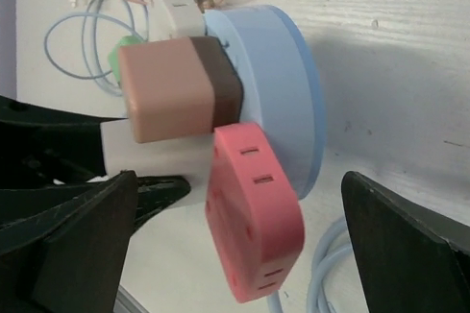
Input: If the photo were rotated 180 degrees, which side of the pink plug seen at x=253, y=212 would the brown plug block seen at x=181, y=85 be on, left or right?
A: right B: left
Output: A: right
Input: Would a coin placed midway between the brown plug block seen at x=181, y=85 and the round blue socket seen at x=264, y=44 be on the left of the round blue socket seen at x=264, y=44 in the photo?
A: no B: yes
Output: B: yes
